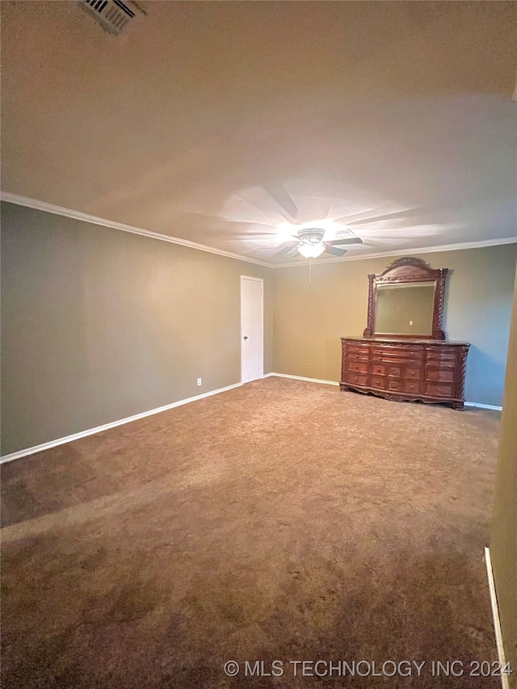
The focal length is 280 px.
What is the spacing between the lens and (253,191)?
242 cm

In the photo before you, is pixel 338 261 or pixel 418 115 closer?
pixel 418 115

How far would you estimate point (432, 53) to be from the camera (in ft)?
3.76

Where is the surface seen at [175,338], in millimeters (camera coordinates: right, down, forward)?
(-1268, -99, 4297)

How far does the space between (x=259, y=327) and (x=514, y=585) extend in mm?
5220

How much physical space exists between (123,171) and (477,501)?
3.71m

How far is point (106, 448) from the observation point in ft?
9.82

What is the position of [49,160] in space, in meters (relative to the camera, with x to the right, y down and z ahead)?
(-1.47, -1.30, 1.98)

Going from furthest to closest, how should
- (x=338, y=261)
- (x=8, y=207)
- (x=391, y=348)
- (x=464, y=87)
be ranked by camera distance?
(x=338, y=261) > (x=391, y=348) > (x=8, y=207) > (x=464, y=87)

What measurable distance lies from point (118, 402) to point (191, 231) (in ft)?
7.95

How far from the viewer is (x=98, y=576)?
155 centimetres

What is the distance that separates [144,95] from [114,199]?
5.03ft

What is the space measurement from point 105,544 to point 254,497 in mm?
1043

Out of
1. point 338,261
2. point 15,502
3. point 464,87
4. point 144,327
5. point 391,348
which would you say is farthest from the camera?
point 338,261

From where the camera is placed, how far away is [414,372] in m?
4.43

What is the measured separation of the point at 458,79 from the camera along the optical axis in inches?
49.6

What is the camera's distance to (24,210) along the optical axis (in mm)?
2697

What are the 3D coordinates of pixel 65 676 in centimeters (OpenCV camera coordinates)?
(-78, 133, 112)

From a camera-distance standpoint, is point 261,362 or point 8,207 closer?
point 8,207

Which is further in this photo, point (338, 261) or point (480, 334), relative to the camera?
point (338, 261)

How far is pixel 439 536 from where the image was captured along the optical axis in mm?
1827

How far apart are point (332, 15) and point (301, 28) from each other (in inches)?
4.5

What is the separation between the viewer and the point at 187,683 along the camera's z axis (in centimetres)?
110
